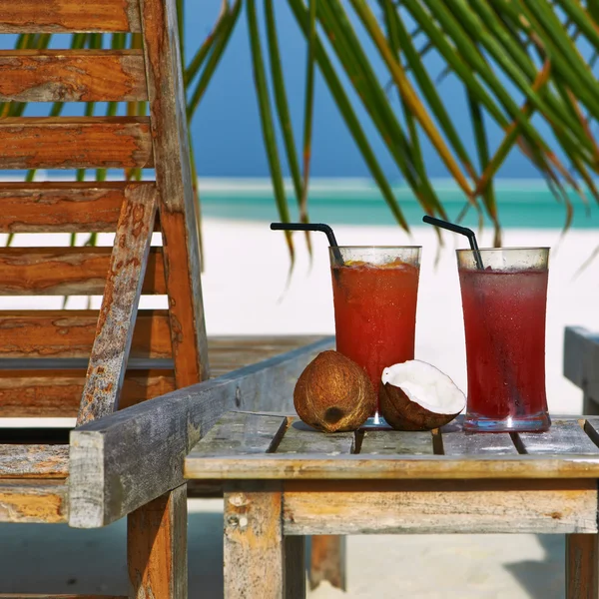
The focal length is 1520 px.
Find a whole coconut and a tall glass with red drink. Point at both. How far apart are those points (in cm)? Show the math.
Whole coconut: at (333, 393), depth ≈ 138.2 cm
Tall glass with red drink: at (505, 337), depth ≈ 141.9 cm
Difference across the image ≈ 16.9 cm
Depth difference = 141.9 − 138.2 = 3.7 cm
Distance = √(difference across the image² + depth difference²) = √(16.9² + 3.7²) = 17.3 cm
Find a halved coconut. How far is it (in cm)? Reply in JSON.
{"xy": [418, 396], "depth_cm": 141.4}
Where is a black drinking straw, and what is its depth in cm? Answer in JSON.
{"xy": [312, 228], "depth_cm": 149.8}
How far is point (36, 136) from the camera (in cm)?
180.3
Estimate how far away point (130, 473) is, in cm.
135.3
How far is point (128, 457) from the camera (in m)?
1.347
